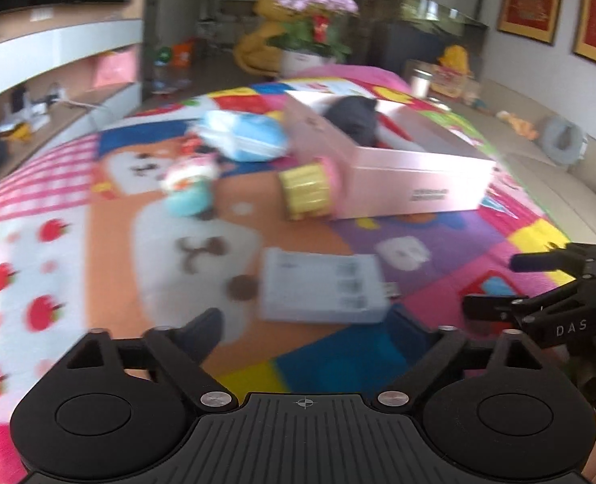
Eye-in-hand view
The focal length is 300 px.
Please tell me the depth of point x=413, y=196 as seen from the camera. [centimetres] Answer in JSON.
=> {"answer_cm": 27.0}
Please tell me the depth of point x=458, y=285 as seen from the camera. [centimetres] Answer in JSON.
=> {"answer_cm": 21.7}
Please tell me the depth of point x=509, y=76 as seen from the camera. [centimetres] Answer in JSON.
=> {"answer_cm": 168.4}
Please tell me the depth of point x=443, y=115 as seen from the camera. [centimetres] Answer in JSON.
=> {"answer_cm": 65.5}
